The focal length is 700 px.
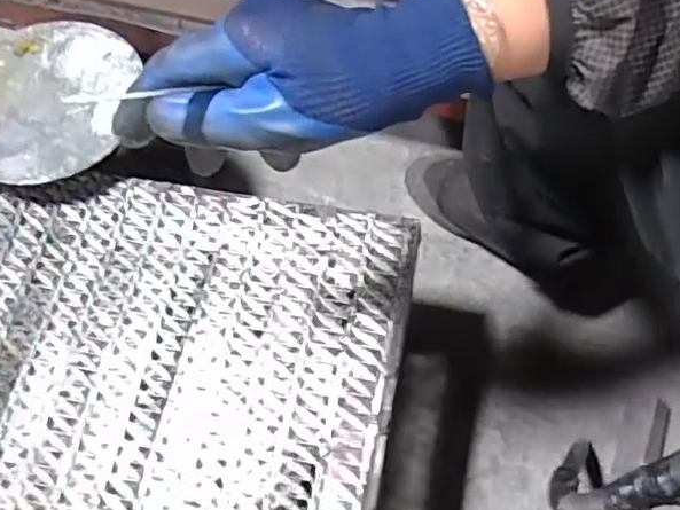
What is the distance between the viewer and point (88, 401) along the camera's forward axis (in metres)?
0.549

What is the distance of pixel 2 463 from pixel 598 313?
0.571 metres

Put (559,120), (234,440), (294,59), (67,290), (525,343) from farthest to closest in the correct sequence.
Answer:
(525,343) → (67,290) → (234,440) → (559,120) → (294,59)

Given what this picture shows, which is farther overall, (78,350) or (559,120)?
(78,350)

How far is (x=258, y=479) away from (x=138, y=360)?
5.23 inches

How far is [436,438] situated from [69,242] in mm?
392

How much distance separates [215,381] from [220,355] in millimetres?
19

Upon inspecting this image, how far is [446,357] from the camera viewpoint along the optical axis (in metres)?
0.741

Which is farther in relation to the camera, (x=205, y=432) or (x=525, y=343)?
(x=525, y=343)

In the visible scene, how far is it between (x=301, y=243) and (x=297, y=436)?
0.151m

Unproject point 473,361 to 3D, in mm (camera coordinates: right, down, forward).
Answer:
(141, 110, 738)

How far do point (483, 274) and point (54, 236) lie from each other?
43.9cm

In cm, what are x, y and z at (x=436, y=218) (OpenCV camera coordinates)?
(11.2, -4.4, 79.8)

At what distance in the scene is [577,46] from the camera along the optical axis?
0.298 m

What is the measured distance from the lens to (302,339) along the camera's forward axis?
21.78 inches

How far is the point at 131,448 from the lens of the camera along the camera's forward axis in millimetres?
532

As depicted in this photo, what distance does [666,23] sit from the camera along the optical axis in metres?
0.292

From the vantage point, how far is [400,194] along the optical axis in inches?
32.30

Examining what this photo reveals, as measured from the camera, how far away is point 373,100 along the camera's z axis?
0.969 feet

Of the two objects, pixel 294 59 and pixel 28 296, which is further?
pixel 28 296

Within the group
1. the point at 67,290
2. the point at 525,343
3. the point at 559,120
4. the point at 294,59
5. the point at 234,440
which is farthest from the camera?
the point at 525,343

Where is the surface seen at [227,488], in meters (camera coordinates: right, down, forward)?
(-0.078, 0.164, 0.516)

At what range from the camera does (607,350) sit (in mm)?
729
